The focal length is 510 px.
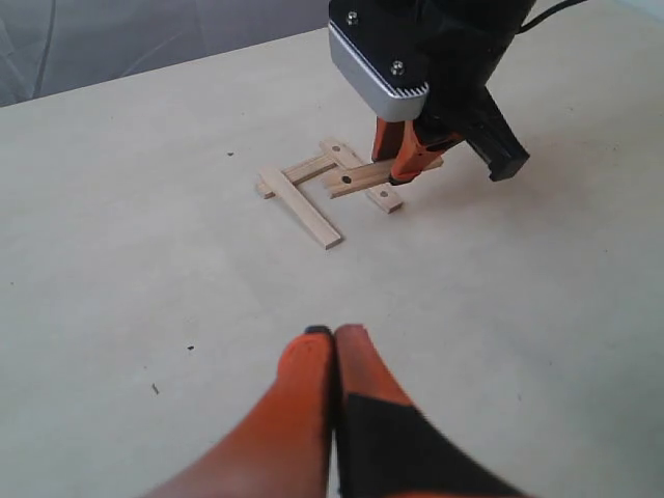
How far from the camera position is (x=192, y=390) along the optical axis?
348 mm

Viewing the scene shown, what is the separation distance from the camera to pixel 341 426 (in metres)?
0.10

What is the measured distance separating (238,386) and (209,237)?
0.14 metres

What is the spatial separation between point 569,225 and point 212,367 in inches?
13.39

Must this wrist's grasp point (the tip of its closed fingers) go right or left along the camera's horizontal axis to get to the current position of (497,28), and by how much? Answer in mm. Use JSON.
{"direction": "right", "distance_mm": 89}

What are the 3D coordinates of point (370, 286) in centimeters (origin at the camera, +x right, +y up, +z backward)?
(3.3, -5.0, -41.5)

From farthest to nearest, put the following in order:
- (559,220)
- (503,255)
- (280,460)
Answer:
(559,220) → (503,255) → (280,460)

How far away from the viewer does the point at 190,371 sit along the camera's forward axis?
357mm

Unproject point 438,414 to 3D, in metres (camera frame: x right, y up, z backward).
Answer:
(0.072, -0.126, -0.344)

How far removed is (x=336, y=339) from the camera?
107mm

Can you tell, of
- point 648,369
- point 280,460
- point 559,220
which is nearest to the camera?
point 280,460

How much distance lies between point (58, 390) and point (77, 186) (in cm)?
20.8

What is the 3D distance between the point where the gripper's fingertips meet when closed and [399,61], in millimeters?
205

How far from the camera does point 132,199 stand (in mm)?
472

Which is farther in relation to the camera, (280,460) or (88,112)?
(88,112)

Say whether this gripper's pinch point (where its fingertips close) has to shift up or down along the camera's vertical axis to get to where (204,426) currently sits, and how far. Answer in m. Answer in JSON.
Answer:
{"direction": "down", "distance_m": 0.098}

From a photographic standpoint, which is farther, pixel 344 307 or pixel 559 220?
pixel 559 220

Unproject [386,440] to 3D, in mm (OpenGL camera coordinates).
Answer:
(8, -30, -72)

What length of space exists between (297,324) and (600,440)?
0.22 metres

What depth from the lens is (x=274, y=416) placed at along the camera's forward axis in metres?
0.08

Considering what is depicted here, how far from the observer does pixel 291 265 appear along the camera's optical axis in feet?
1.40

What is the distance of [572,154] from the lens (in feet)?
1.81

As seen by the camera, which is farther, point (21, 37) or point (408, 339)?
point (21, 37)

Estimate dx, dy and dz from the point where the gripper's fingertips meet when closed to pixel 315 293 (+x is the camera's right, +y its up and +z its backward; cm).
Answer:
(-1.3, -2.2, -28.8)

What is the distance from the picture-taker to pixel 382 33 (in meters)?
0.28

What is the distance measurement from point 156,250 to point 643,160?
50.4 cm

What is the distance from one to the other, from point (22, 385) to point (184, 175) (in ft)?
0.74
